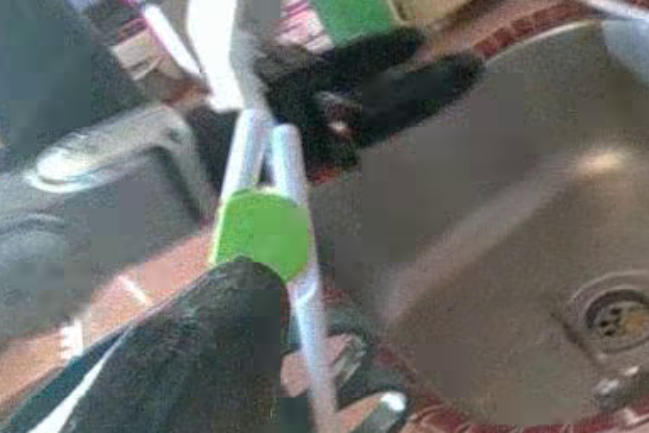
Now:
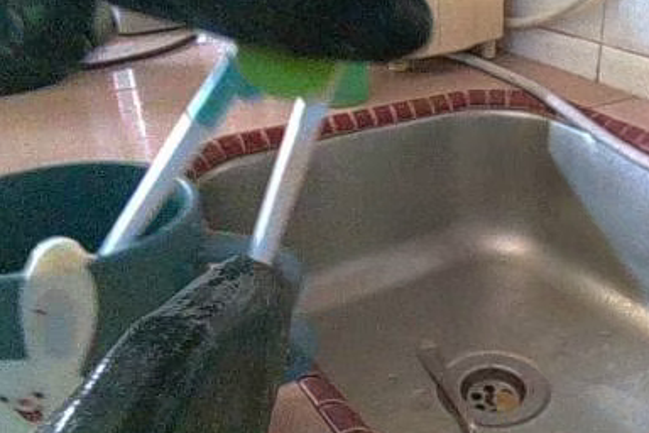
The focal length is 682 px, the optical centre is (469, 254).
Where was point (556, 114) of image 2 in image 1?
[603, 13]
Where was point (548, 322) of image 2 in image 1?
out of view
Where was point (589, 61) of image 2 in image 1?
out of view
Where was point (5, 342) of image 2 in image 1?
hidden
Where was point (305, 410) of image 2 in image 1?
hidden
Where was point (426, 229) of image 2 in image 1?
[517, 173]
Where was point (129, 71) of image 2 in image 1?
hidden
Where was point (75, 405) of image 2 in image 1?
on the gripper
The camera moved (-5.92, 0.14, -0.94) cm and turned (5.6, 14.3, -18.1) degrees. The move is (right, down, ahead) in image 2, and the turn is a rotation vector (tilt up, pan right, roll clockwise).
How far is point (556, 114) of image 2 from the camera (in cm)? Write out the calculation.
Match in image 1: (603, 13)
Lens distortion: small
Corrected for the turn = (603, 13) rotated by (-5.6, -14.3, 18.1) degrees = (487, 115)
Shift in x = 487 − 556 = -69 px
Pixels from centre = 487 − 469 = 18 px
Depth = (focal length × move right − pixels from centre × move ahead) ÷ shift = (682 × (-5.92) − 18 × (-0.94)) ÷ (-69) = (-4037.44 − (-16.92)) ÷ (-69) = -4020.52 ÷ (-69) = 58.3 cm
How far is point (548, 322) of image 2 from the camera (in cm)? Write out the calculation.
Match in image 1: out of view, so can't triangulate
Depth by eye ≈ 57.2 cm
